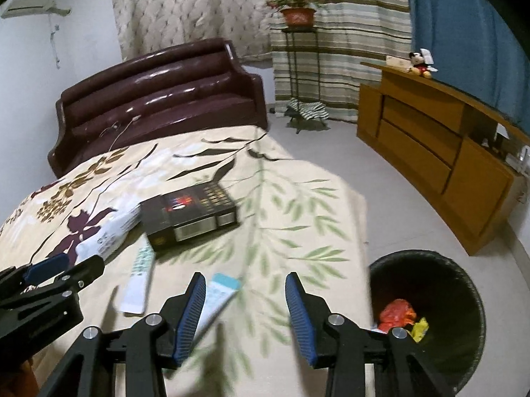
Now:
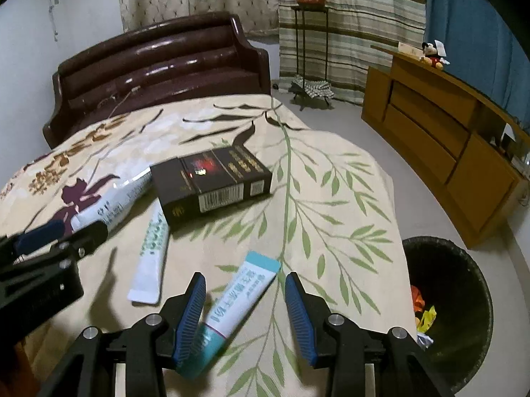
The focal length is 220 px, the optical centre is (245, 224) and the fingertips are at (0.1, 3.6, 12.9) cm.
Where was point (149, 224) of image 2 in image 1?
[139, 251]
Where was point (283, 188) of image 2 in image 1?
[251, 218]
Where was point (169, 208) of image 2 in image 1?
[152, 238]
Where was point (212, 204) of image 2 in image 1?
[187, 235]
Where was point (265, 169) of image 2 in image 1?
[234, 202]
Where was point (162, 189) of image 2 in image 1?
[147, 223]
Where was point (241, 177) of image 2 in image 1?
[211, 210]
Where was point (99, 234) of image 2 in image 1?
[97, 267]
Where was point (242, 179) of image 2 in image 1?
[213, 212]
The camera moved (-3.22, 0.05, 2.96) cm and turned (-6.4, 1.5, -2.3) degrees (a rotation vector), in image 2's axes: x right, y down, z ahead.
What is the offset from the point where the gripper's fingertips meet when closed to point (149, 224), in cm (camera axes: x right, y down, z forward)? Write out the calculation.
Match in image 1: (139, 251)
Lens distortion: too large to triangulate
Depth ≈ 16.3 cm
Right of the camera ≈ -7.7 cm
Down from the camera ≈ 0.0 cm
From the fingertips = (right, down, depth) - fingertips = (-7.7, 0.0, 16.3) - (0.1, 3.6, 12.9) = (-7.8, -3.6, 3.4) cm
Between the fingers? no
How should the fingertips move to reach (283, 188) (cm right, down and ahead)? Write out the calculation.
Match in image 1: (251, 218)
Lens distortion: small
Without the rotation = (251, 218) rotated by (6.4, -1.5, 2.3) degrees = (246, 193)
Shift in x = 246 - 283 = -37 px
Pixels from centre = 246 - 245 = 1 px
Depth = (focal length * move right - pixels from centre * move ahead) / shift = (220 * (-3.22) - 1 * 2.96) / (-37) = (-708.4 - 2.96) / (-37) = -711.36 / (-37) = 19.2 cm
Right of the camera = (x - centre x) * depth / focal length = (283 - 245) * 19.2 / 220 = 3.3 cm
Down from the camera = (y - centre y) * depth / focal length = (188 - 224) * 19.2 / 220 = -3.1 cm
From the fingertips = (right, down, depth) - fingertips = (3.3, -3.1, 19.2) - (0.1, 3.6, 12.9) = (3.2, -6.7, 6.3) cm
Between the fingers? no
